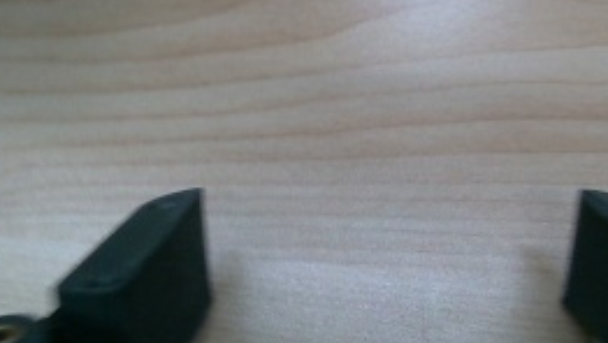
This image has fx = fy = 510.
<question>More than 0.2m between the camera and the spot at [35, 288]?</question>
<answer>No.</answer>
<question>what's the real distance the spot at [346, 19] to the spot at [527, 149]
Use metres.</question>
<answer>0.061m.</answer>
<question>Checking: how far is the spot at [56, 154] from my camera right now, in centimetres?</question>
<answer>12.6cm.</answer>
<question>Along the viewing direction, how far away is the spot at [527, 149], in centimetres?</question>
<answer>11.8cm.</answer>
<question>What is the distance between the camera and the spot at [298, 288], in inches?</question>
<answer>4.2in.</answer>
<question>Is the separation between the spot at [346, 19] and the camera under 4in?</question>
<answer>No.</answer>
